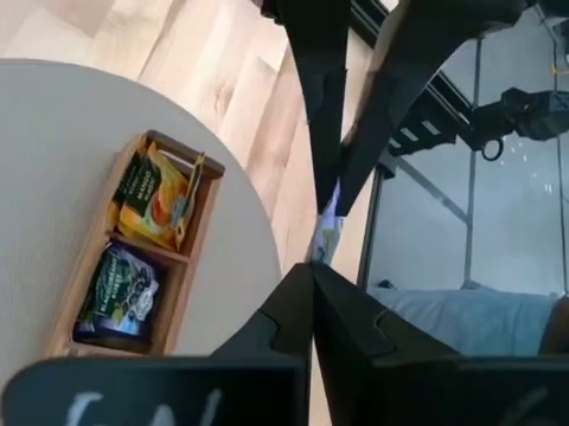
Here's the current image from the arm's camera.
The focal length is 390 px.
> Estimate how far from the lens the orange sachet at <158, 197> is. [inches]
11.6 inches
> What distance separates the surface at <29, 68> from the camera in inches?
11.6 inches
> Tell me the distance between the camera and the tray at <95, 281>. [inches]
9.8 inches
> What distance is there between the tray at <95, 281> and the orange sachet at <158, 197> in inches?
3.1 inches
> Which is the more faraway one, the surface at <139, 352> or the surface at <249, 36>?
the surface at <249, 36>
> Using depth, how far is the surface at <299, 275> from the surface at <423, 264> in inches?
84.9 inches
